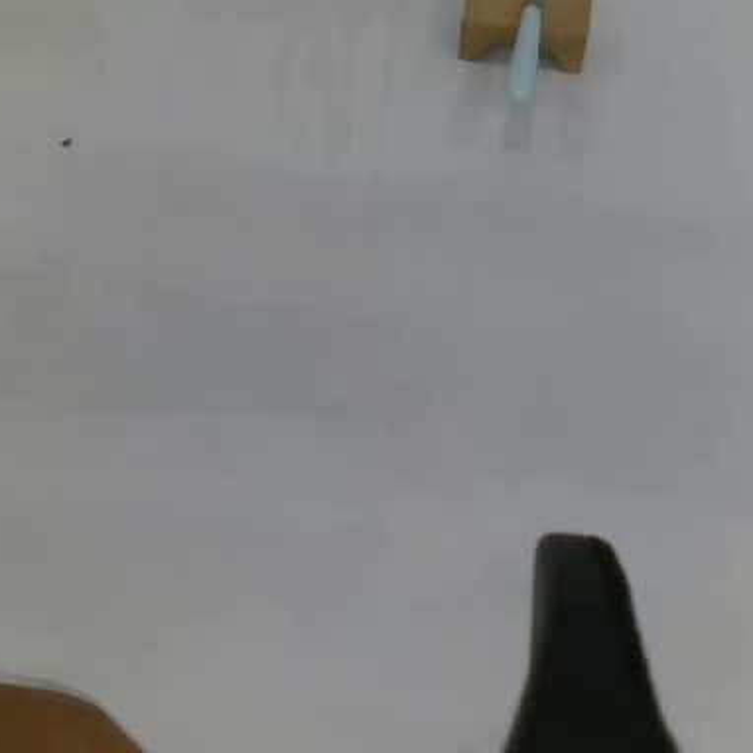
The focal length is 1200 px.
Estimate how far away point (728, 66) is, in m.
0.592
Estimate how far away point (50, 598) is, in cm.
46.2
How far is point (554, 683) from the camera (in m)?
0.095
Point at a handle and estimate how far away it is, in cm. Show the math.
Location: (521, 83)
Opposite edges: (518, 105), (532, 5)
Span in the image = sqrt((532 - 518)**2 + (105 - 5)**2) = 101 px
True span ~ 4.9 cm
Depth = focal length * true span / span in the image = 1200 * 4.9 / 101 = 58.2 cm
